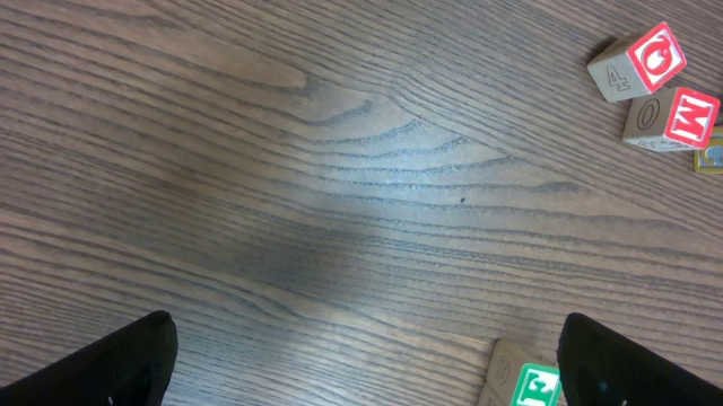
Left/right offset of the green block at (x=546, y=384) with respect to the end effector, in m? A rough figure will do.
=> right by 0.11 metres
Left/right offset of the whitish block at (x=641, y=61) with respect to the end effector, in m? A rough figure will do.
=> right by 0.16 metres
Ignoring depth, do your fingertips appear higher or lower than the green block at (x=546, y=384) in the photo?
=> higher
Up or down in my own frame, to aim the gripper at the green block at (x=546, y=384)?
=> down
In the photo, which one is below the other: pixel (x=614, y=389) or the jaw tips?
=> pixel (x=614, y=389)
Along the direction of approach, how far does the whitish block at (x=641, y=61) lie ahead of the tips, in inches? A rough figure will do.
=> 6 inches
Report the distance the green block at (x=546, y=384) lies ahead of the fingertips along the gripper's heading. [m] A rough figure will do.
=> 0.08 metres
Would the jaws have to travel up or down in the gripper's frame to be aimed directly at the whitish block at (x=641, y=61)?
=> up
